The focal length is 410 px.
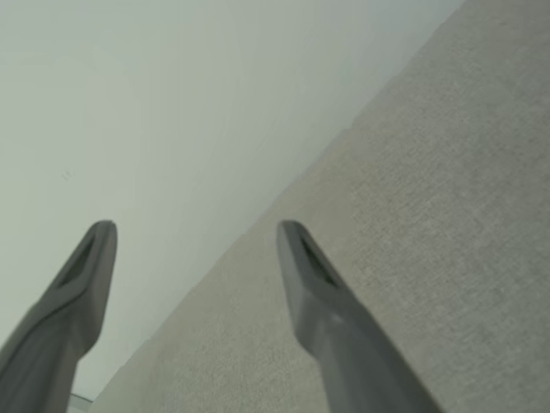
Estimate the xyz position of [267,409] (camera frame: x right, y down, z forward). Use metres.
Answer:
(-0.005, 0.145, 0.290)

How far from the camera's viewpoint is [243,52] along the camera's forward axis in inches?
22.54

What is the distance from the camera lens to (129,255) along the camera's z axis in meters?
0.752

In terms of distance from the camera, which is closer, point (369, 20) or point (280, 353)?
point (280, 353)

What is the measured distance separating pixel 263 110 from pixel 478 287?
45.5cm

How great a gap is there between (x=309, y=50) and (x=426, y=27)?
0.152 metres

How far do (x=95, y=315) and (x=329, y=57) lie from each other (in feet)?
1.858

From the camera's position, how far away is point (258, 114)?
621 millimetres

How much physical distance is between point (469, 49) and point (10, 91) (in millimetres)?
608

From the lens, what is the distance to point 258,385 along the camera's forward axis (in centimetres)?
31.1

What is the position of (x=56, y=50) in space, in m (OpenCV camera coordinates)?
(-0.319, -0.232, 0.544)

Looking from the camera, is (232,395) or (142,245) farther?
(142,245)

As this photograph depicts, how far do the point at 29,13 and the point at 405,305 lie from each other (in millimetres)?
597

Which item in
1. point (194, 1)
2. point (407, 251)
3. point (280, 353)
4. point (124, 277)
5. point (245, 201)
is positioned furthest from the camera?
point (124, 277)

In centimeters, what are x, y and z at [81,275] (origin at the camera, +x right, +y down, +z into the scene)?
(-4.3, 1.5, 8.3)

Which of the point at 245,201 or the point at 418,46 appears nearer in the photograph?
the point at 418,46

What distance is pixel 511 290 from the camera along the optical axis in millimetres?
208

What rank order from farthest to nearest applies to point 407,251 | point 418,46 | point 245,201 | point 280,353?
point 245,201, point 418,46, point 280,353, point 407,251

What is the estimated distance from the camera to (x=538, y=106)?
9.96 inches

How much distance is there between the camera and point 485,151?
266 millimetres

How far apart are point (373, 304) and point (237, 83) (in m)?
0.423

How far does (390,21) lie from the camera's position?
569mm

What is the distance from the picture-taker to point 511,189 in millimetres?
237
